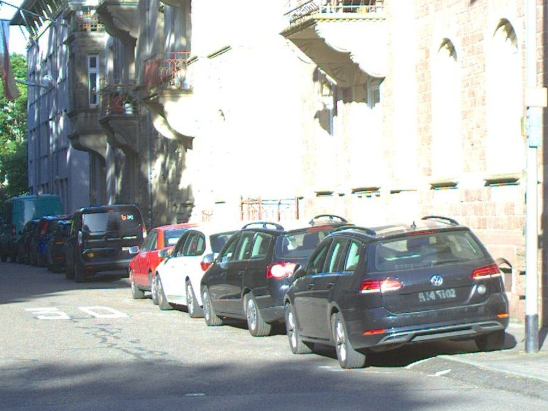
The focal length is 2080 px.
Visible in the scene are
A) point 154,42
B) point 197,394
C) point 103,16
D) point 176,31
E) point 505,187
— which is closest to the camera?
point 197,394

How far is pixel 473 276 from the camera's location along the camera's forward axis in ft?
69.0

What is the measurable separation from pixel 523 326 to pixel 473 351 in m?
3.36

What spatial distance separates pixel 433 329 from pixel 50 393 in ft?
13.7

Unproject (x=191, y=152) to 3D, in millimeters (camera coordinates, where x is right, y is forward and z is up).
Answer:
(-2350, 58823, 1497)

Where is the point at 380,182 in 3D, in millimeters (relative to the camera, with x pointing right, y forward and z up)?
(1776, 34674, 374)

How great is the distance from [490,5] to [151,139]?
35725mm

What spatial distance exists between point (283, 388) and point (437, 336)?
2686 mm

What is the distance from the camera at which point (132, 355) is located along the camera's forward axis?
23.7 metres

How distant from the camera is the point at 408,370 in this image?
20977mm

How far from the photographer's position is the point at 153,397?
18.1 meters

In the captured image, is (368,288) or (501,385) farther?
(368,288)

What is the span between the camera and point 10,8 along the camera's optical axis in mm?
69618

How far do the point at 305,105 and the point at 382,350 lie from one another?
1096 inches

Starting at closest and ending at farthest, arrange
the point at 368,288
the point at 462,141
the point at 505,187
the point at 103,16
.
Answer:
the point at 368,288, the point at 505,187, the point at 462,141, the point at 103,16

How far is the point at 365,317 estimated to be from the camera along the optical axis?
2135 cm

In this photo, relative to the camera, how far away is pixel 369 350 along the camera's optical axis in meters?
21.6

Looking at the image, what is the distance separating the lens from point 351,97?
39423 millimetres

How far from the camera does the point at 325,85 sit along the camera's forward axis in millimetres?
40389

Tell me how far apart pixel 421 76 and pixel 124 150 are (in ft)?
143

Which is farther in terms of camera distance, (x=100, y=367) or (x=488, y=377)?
(x=100, y=367)

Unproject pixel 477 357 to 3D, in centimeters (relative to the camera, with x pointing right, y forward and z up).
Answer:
(205, 2099, -153)

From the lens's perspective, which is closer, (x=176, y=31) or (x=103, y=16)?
(x=176, y=31)
